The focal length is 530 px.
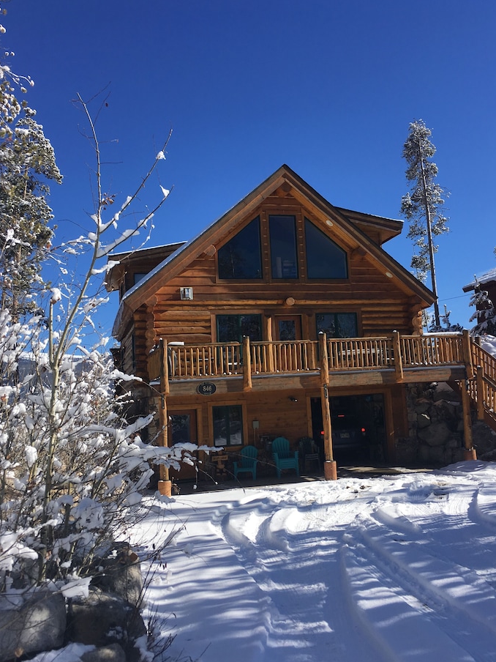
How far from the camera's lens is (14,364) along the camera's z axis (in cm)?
498

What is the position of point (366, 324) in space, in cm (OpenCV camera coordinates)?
(372, -22, 1648)

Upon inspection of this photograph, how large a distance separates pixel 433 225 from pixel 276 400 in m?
25.0

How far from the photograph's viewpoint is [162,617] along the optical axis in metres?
5.24

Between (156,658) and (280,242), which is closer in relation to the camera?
(156,658)

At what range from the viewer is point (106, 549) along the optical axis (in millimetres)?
4783

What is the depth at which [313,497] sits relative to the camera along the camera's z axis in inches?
408

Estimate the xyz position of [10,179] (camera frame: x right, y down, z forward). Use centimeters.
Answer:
(-383, -245, 862)

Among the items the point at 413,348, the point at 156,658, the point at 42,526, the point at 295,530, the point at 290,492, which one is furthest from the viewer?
the point at 413,348

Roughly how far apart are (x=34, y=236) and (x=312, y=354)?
7822 mm

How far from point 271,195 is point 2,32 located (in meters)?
9.32

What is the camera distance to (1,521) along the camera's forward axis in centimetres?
396

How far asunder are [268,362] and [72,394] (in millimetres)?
8981

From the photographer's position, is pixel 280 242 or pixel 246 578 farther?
pixel 280 242

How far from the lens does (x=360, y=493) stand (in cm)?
1035

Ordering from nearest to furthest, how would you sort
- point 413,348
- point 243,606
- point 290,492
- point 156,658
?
point 156,658, point 243,606, point 290,492, point 413,348

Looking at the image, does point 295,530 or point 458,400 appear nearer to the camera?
point 295,530

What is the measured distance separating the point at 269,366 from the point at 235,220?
4763mm

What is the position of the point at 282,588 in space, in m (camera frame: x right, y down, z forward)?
(0.39, 2.88, 5.83)

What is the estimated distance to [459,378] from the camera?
13.9 meters

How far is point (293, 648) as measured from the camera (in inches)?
177

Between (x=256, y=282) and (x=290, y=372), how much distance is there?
3618 millimetres

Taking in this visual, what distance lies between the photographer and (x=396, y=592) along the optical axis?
524 centimetres
